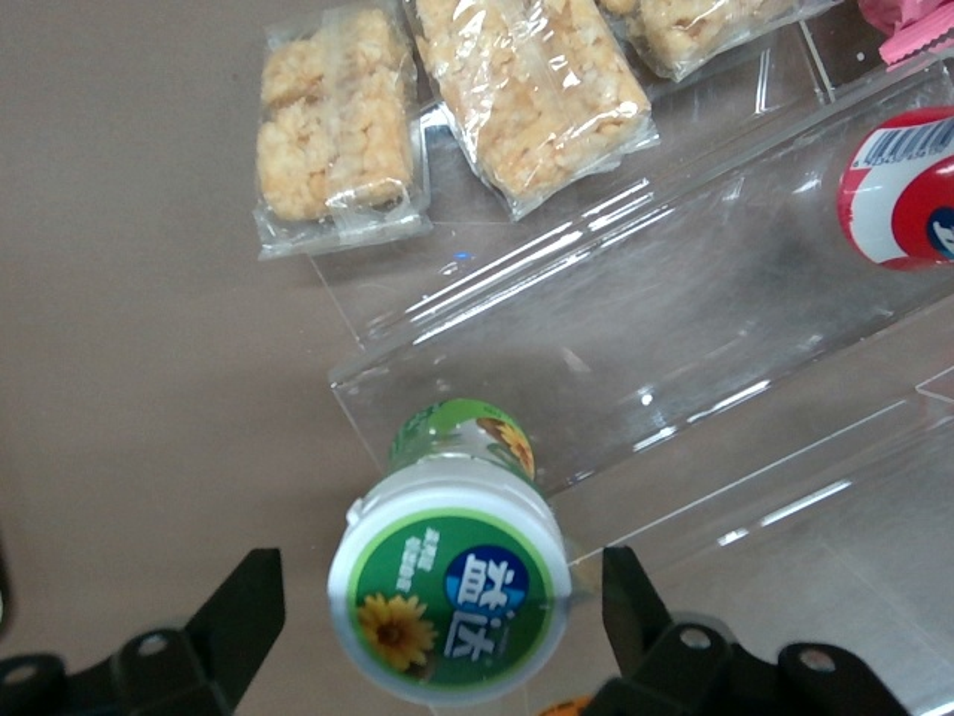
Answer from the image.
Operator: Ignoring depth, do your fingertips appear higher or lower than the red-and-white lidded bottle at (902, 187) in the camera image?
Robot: Lower.
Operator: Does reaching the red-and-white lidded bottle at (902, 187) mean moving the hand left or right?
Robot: Right.
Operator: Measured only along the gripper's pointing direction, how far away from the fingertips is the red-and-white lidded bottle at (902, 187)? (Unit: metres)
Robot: 0.021 m.
